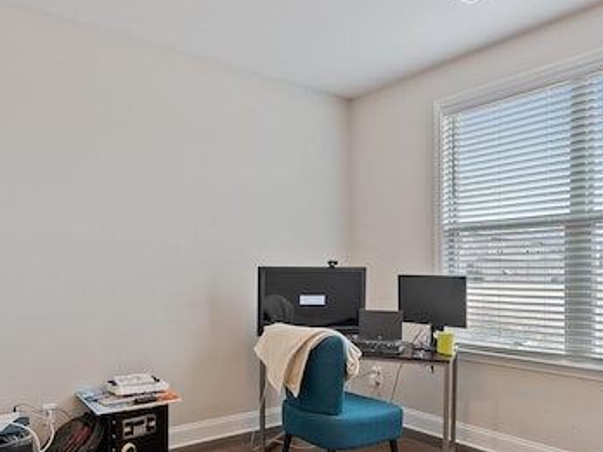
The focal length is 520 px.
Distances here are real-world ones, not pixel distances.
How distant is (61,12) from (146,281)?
1730 millimetres

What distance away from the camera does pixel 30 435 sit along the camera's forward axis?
2679 mm

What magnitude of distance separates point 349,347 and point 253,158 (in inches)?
72.6

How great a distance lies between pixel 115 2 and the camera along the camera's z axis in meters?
3.13

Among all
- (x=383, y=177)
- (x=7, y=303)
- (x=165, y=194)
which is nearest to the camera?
(x=7, y=303)

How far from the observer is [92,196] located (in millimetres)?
3290

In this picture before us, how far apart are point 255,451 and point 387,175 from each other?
244 centimetres

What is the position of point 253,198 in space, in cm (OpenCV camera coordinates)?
(-38, -20, 413)

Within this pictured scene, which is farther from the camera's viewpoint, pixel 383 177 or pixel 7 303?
pixel 383 177

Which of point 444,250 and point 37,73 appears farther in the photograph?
point 444,250

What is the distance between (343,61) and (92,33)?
1.76m

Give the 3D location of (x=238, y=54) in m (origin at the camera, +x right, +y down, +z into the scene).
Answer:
(-0.47, -1.21, 3.88)

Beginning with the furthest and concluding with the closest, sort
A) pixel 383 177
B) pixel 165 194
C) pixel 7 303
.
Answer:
pixel 383 177 > pixel 165 194 > pixel 7 303

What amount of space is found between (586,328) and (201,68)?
3.09 m

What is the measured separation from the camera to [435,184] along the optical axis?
163 inches

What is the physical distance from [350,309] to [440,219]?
99cm

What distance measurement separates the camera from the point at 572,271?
3351 mm

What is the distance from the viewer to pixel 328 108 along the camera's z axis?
15.5 ft

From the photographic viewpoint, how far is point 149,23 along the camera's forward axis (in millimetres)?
3397

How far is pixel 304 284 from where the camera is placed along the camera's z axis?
378 cm

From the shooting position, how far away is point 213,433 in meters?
3.71

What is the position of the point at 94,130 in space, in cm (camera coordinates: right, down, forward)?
(-133, -60, 334)

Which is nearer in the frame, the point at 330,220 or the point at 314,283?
the point at 314,283
